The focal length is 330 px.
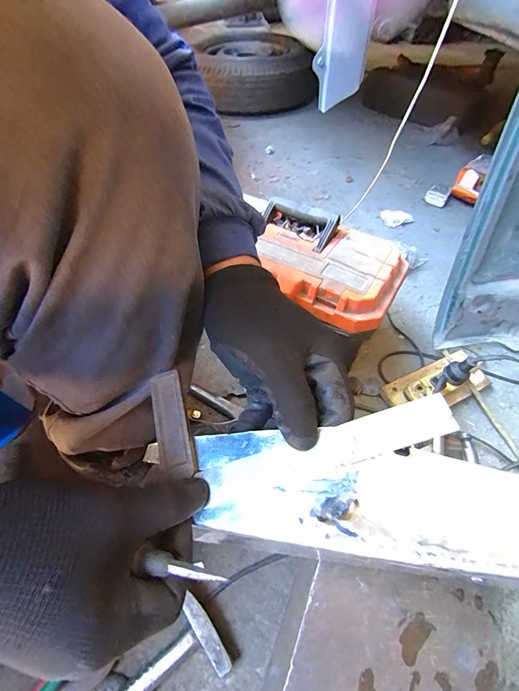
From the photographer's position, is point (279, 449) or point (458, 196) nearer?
point (279, 449)

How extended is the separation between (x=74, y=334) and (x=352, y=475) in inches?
7.98

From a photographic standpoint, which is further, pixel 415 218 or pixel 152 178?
pixel 415 218

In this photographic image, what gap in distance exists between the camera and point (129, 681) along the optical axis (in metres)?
0.380

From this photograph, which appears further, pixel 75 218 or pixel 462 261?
pixel 462 261

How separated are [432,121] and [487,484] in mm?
1536

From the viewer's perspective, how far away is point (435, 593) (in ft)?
0.763

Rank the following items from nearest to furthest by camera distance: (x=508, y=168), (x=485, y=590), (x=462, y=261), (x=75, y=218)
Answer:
(x=75, y=218) < (x=485, y=590) < (x=508, y=168) < (x=462, y=261)

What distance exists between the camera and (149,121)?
0.166m

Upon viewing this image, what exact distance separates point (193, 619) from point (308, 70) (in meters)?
1.668

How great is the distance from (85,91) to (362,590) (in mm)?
331

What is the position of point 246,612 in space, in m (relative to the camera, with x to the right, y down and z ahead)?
(-0.016, 0.337, 0.422)

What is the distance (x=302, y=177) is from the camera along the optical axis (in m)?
1.178

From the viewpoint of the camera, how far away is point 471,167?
39.50 inches

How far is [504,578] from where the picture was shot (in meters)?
0.173

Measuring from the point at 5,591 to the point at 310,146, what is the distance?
147.1 centimetres

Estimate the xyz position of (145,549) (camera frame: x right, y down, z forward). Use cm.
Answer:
(-7.0, 12.5, 20.5)

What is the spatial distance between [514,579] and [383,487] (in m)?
0.072

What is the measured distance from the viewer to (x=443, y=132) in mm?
1230

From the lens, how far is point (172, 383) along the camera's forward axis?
285mm

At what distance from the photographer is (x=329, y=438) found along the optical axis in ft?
0.763

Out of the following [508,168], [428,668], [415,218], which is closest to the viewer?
[428,668]

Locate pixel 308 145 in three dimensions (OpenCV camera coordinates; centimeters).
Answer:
(19.1, -77.4, 129.2)
